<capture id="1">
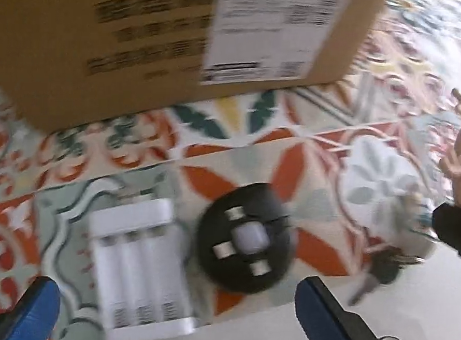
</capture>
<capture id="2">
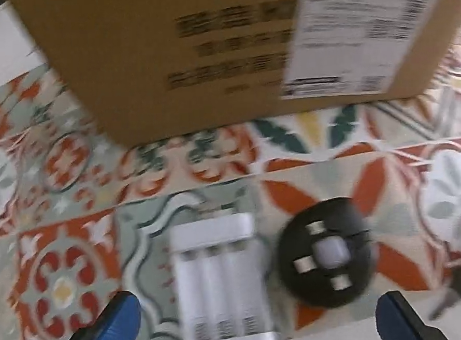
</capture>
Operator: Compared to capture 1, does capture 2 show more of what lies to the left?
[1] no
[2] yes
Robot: 2
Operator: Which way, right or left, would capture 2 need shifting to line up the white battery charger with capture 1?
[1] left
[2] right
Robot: 1
